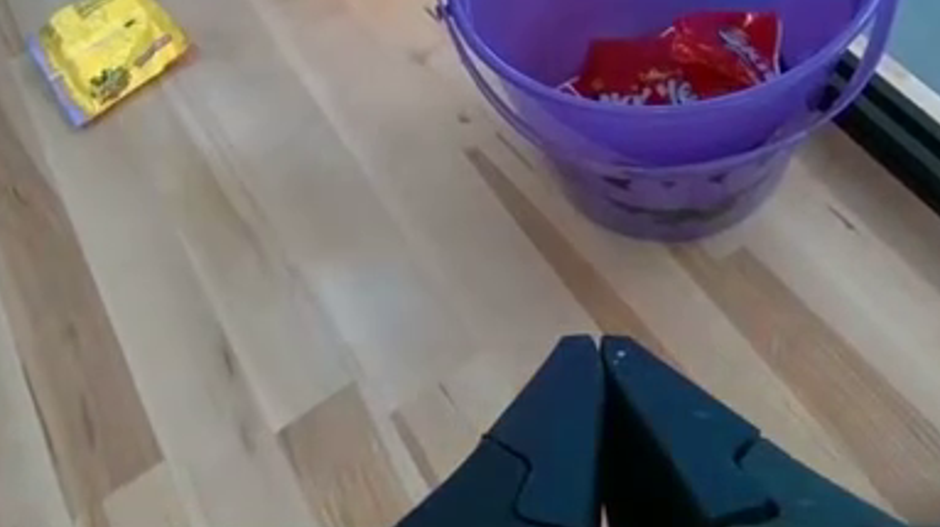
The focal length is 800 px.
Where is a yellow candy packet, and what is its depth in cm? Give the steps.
Location: (109, 40)
Edges: (48, 83), (158, 8)
Size in pixels = sqrt((158 - 48)^2 + (83 - 8)^2) = 133 px
True size: about 7.2 cm
Distance from the camera = focal length * true size / size in pixels = 800 * 7.2 / 133 = 43.3 cm
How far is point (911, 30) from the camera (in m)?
1.39
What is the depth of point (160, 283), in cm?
37.0
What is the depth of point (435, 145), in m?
0.38
